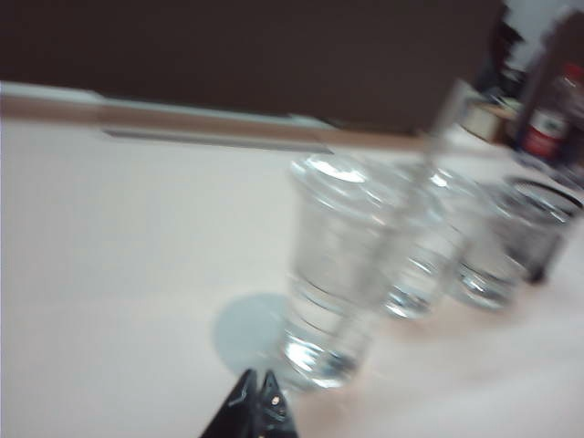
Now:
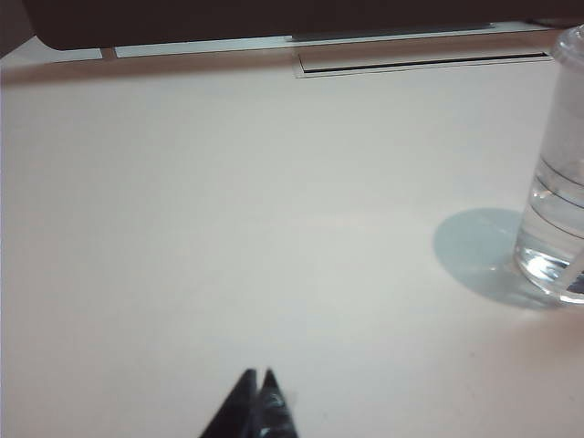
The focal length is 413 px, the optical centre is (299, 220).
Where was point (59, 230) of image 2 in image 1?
out of view
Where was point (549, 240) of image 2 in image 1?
[304, 330]
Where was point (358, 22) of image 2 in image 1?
[172, 94]
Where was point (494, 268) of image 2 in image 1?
[264, 355]
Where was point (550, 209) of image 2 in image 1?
[303, 304]
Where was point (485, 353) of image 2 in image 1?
out of view
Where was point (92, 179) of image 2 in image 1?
out of view
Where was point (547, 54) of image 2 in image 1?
[332, 151]
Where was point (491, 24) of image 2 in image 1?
[289, 114]
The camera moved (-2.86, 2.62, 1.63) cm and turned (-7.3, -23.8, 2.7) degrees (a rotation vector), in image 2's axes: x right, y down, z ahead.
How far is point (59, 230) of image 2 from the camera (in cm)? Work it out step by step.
Match in image 1: out of view, so can't triangulate
Depth ≈ 34.1 cm
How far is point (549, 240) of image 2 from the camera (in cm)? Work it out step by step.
Match in image 1: (304, 330)
Lens distortion: small
Corrected for the turn = (304, 330) rotated by (7.3, 23.8, -2.7) degrees = (489, 278)
Shift in x = 489 − 549 = -60 px
Pixels from centre = 489 − 299 = 190 px
Depth = (focal length × move right − pixels from centre × move ahead) ÷ shift = (413 × (-2.86) − 190 × 1.63) ÷ (-60) = (-1181.18 − 309.7) ÷ (-60) = -1490.88 ÷ (-60) = 24.8 cm
